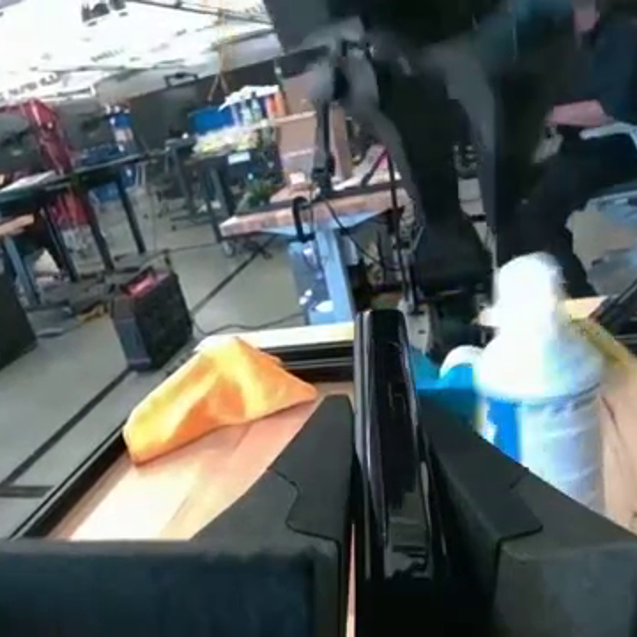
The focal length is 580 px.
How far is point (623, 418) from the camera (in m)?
0.513
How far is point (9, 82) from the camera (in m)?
4.465
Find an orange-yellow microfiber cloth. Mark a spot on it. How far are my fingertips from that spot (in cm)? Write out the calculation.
Where the fingertips would meet: at (374, 424), depth ≈ 11.0 cm
Orange-yellow microfiber cloth: at (232, 386), depth ≈ 65.8 cm
Forward = object depth - fingertip depth = 65.8 - 11.0 = 54.8 cm
Right of the fingertips ≈ -11.1 cm
Down from the fingertips ≈ 5.3 cm
Straight-line distance = √(forward² + right² + down²) = √(54.8² + (-11.1)² + 5.3²) = 56.2 cm
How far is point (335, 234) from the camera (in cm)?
240.8
